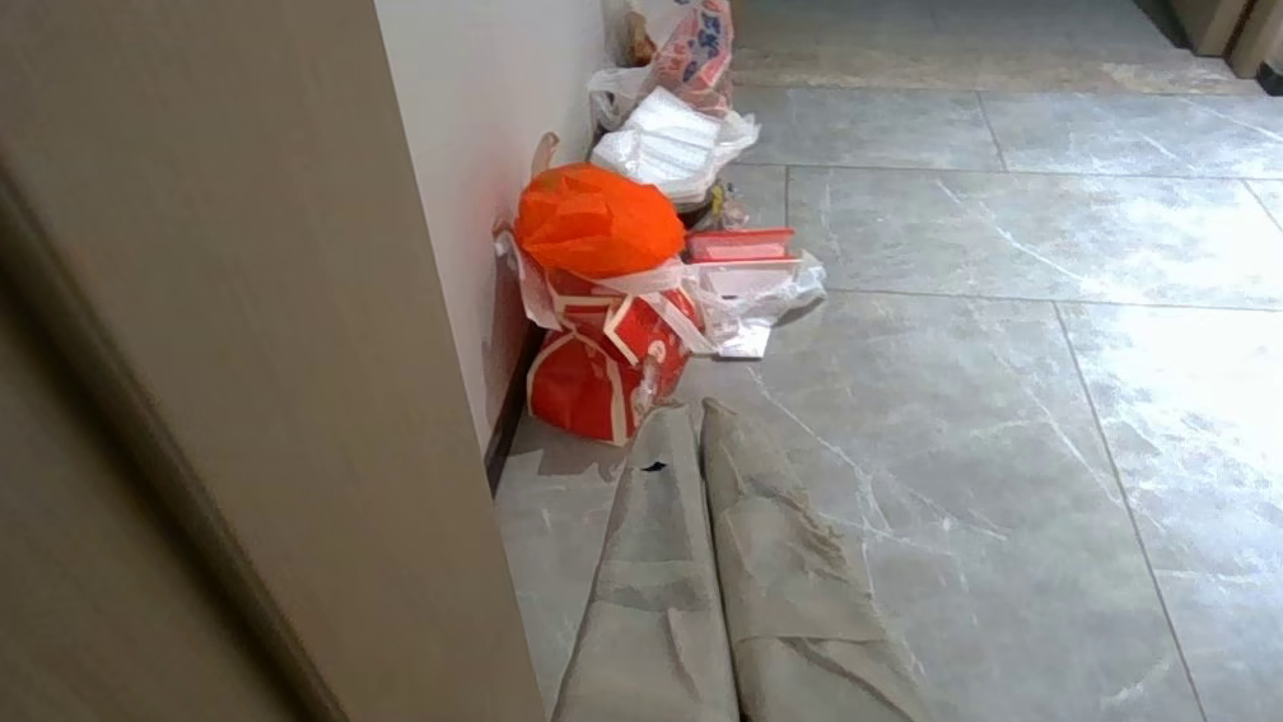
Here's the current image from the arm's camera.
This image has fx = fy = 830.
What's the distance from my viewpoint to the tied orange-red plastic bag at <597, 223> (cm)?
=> 89.4 centimeters
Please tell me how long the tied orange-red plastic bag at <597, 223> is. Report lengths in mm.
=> 194 millimeters
